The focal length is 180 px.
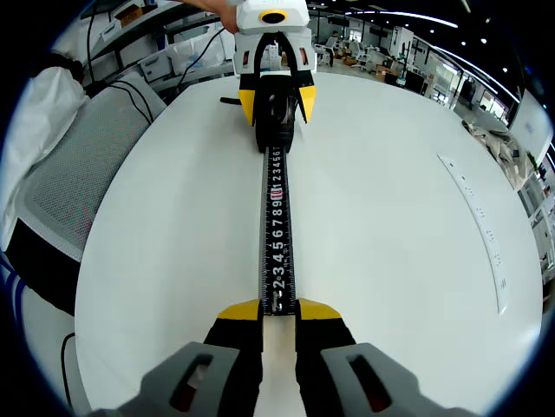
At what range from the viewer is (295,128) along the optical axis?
248 millimetres

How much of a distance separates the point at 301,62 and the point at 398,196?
0.652 feet

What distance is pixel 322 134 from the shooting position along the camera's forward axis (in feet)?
0.79

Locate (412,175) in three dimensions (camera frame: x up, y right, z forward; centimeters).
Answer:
(5.5, 18.0, 20.0)

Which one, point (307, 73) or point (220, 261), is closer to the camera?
point (220, 261)

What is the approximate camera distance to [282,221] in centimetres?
14.2

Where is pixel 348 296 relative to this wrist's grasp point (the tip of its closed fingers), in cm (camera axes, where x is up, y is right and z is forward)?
(-0.2, 4.9, 0.2)

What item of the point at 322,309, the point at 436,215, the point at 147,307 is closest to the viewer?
the point at 322,309

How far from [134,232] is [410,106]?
667 mm

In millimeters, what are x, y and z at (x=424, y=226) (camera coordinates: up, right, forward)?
(-12, 160, 158)

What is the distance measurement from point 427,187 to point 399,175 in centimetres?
4.8

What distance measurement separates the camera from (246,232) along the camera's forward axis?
0.16 meters

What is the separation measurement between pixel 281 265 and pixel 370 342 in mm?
97

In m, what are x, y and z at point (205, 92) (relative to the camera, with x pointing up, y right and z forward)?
(0.324, -0.198, 0.377)

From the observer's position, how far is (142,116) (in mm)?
295

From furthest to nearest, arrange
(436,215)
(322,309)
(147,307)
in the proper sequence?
(436,215) → (147,307) → (322,309)

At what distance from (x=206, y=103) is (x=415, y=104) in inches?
23.69

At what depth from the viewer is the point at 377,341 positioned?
104 millimetres

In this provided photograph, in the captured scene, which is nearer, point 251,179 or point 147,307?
point 147,307

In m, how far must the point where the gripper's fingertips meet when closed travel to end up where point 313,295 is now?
0.02

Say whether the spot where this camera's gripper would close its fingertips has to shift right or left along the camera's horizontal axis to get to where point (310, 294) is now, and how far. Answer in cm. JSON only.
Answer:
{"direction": "right", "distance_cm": 1.8}

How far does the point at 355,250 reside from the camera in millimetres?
148

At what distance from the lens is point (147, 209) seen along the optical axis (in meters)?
0.17

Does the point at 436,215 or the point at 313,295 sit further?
the point at 436,215

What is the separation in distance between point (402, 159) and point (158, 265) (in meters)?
0.33

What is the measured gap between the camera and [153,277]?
0.438ft

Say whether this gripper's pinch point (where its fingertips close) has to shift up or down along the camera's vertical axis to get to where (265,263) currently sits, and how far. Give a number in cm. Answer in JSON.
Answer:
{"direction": "up", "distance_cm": 2.7}
